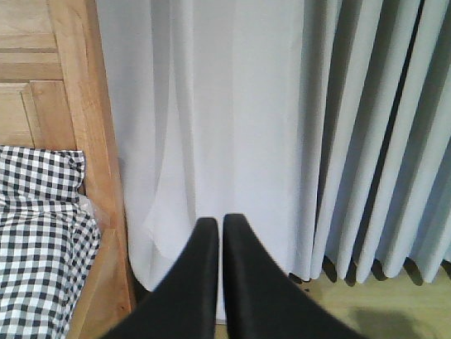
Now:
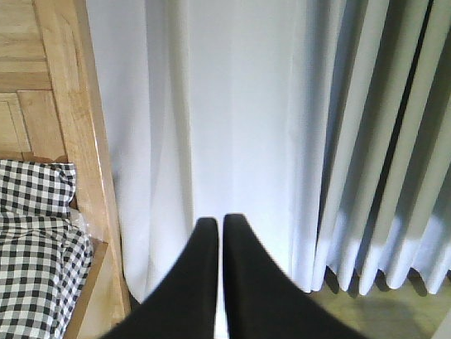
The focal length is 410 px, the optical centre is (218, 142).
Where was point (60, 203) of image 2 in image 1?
[69, 188]
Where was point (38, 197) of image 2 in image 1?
[49, 182]
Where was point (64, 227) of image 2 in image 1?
[74, 211]
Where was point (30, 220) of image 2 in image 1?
[41, 203]
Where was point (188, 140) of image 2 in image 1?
[191, 129]
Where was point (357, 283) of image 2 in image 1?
[355, 272]
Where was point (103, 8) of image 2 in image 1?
[111, 3]
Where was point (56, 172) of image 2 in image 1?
[66, 159]
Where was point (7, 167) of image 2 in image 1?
[19, 154]
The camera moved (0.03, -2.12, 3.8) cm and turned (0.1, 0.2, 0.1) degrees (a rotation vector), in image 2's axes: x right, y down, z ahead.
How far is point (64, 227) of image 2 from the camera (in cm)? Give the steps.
Match in image 1: (74, 211)
Lens distortion: small
With the camera's turn undone = (74, 211) rotated by (-0.1, -0.2, -0.1) degrees = (72, 212)
Shift in y = 212 - 227 = -15 px
Pixels from centre = 212 - 142 = 70 px
Depth = (focal length * move down - pixels from centre * move ahead) / shift = (410 * (-2.12) - 70 * 3.8) / (-15) = (-869.2 - 266) / (-15) = -1135.2 / (-15) = 75.7 cm
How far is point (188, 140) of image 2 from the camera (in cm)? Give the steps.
Match in image 1: (191, 129)
Lens distortion: small
With the camera's turn undone = (191, 129) rotated by (-0.1, -0.2, -0.1) degrees = (190, 130)
Shift in y = 130 - 140 = -10 px
Pixels from centre = 130 - 142 = -12 px
Depth = (focal length * move down - pixels from centre * move ahead) / shift = (410 * (-2.12) - (-12) * 3.8) / (-10) = (-869.2 - (-45.6)) / (-10) = -823.6 / (-10) = 82.4 cm
